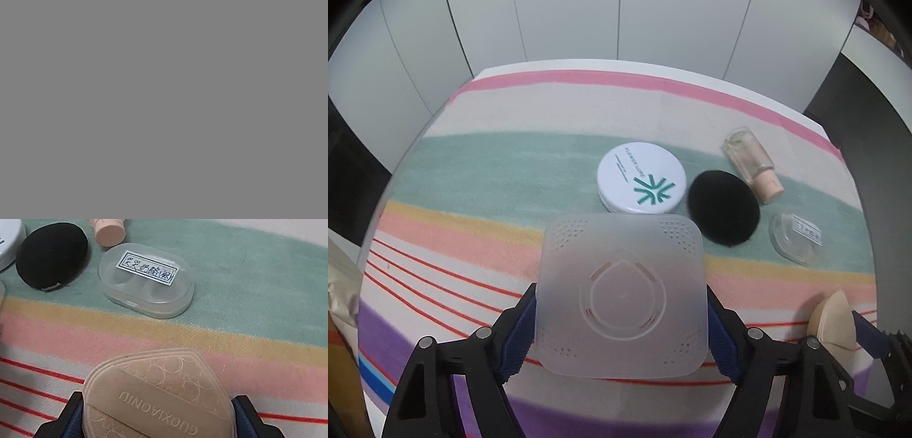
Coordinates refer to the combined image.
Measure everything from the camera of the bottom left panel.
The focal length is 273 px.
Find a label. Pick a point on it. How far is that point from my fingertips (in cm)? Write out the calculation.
Where the fingertips would meet: at (159, 403), depth ≈ 12.9 cm
Label: at (147, 268), depth ≈ 15.4 cm
Ahead = object depth - fingertip depth = 15.4 - 12.9 = 2.5 cm
Right of the fingertips ≈ -0.7 cm
Down from the fingertips ≈ -7.1 cm
Total distance = sqrt(ahead^2 + right^2 + down^2) = sqrt(2.5^2 + (-0.7)^2 + (-7.1)^2) = 7.6 cm
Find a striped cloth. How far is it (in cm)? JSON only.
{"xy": [289, 315], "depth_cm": 15.2}
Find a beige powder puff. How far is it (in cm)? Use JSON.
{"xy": [159, 419], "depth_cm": 10.5}
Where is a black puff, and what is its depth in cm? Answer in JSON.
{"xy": [52, 256], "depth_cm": 16.9}
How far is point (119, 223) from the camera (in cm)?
16.3
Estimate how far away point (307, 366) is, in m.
0.14
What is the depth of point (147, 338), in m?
0.15
